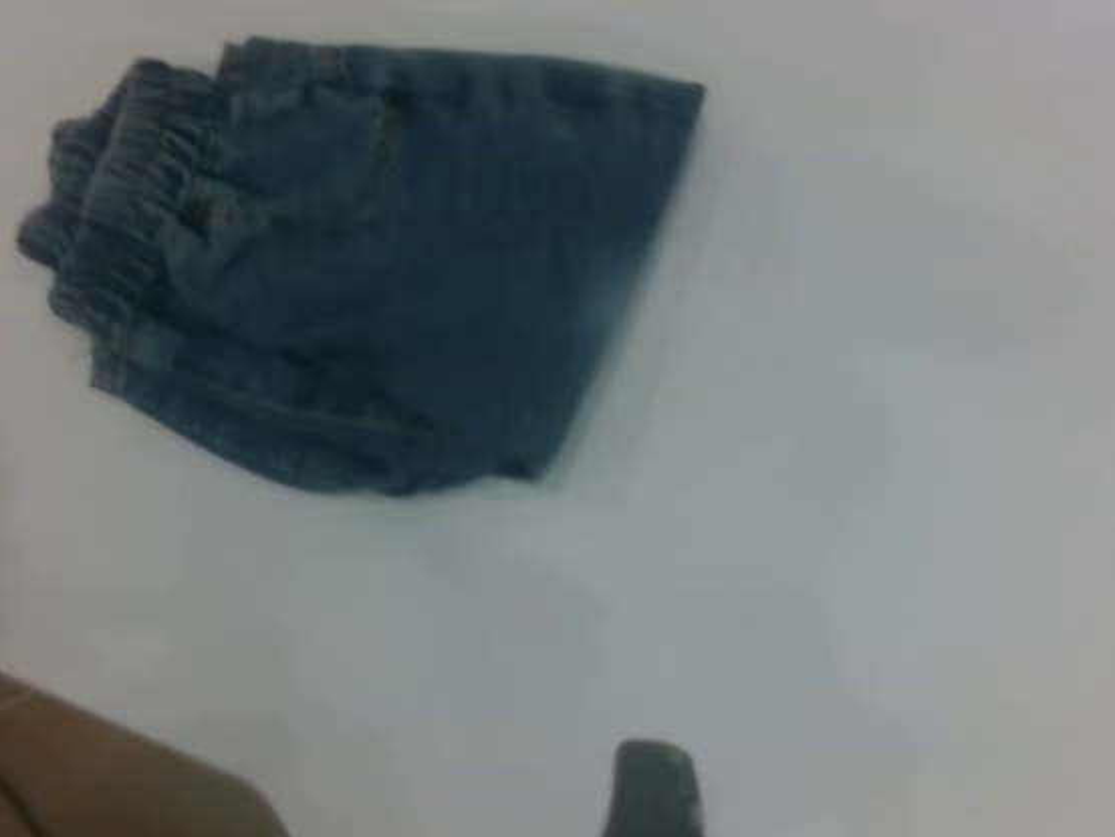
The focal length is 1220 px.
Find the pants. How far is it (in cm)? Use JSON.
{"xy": [406, 243], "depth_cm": 57.3}
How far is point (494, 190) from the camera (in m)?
0.570
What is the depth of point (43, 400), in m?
0.597
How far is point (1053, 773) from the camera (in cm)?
48.9
